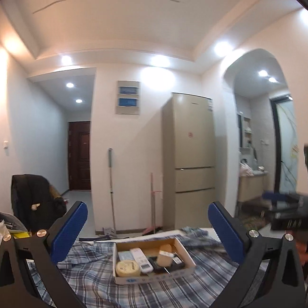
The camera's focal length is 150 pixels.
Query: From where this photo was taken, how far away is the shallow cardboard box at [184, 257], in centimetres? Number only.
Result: 40.0
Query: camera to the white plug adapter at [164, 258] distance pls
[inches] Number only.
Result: 14.2
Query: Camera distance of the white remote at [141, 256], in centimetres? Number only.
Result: 40.8
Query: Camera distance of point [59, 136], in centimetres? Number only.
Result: 336.0
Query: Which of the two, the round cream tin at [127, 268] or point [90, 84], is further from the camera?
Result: point [90, 84]
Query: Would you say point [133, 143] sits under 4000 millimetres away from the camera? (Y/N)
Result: Y
